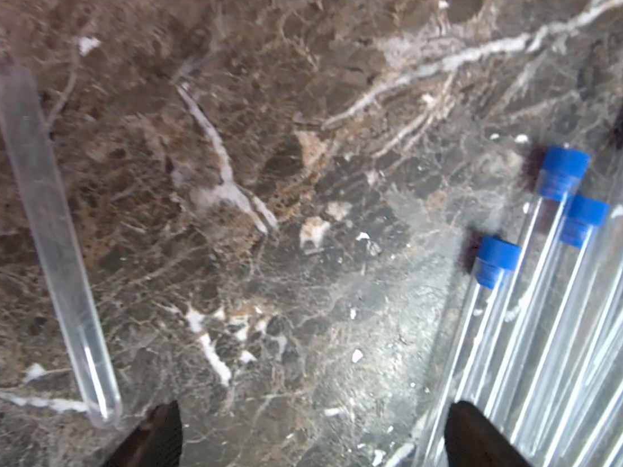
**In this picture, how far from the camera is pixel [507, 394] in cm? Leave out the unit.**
18.9

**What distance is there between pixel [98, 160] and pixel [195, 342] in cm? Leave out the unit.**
8.8

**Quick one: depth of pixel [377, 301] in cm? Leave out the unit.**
17.9

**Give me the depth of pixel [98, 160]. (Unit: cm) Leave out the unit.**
16.3

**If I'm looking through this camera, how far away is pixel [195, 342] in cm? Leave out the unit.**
17.9

